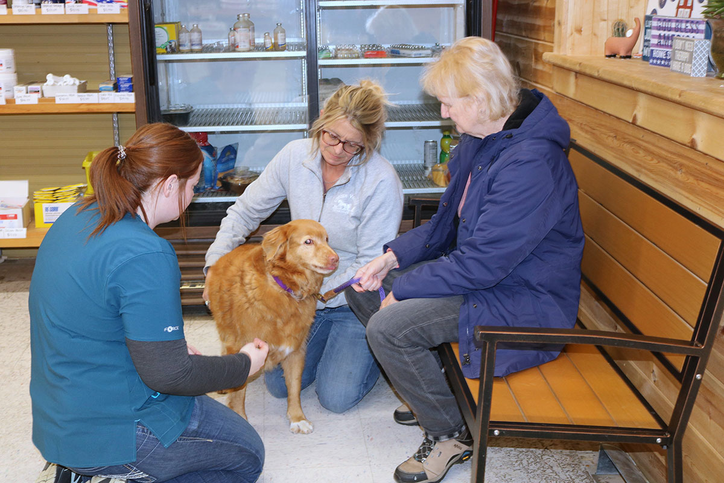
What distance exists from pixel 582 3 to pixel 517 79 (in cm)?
92

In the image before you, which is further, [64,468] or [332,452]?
[332,452]

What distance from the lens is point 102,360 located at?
1.78 m

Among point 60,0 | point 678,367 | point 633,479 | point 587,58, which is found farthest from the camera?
point 60,0

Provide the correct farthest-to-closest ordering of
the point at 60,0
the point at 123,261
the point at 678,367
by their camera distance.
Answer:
the point at 60,0, the point at 678,367, the point at 123,261

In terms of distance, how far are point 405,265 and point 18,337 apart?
7.74 feet

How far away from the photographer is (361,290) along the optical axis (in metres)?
2.63

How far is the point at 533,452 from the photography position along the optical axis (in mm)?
2688

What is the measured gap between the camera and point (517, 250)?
2121mm

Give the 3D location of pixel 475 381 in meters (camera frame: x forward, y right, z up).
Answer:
(2.15, 0.38, -0.46)

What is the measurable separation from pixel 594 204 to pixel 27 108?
132 inches

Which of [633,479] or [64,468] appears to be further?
[633,479]

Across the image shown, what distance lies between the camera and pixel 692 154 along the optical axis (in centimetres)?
204

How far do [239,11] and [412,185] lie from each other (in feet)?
5.25

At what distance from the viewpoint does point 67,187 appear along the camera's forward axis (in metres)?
4.31

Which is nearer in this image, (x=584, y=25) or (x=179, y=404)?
(x=179, y=404)

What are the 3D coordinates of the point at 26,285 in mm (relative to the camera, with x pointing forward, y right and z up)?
(4371, -2269, -300)

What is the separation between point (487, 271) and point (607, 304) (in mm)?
648

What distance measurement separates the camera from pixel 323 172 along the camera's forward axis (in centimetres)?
301

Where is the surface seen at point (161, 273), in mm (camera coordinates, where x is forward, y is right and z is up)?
(1713, -530, -84)

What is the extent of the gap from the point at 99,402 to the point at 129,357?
0.14 meters

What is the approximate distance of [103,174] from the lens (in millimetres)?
1740

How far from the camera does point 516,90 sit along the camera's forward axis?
232 centimetres
